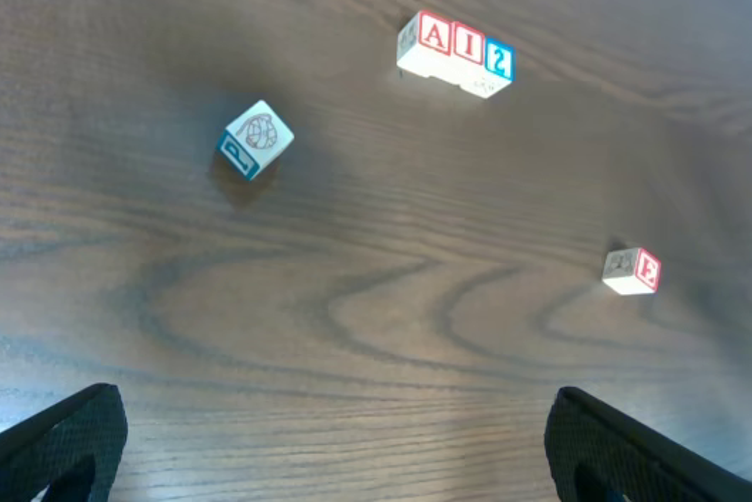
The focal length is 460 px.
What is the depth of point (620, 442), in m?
0.072
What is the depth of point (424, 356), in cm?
32.4
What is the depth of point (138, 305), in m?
0.255
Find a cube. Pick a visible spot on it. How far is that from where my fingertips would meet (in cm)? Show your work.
Where the fingertips would meet: at (326, 410), depth ≈ 9.5 cm
Cube: at (258, 137), depth ≈ 26.7 cm
Forward = object depth - fingertip depth = 26.7 - 9.5 = 17.2 cm
Right of the fingertips ≈ -4.1 cm
Down from the fingertips ≈ -9.7 cm
Total distance = √(forward² + right² + down²) = √(17.2² + (-4.1)² + (-9.7)²) = 20.2 cm
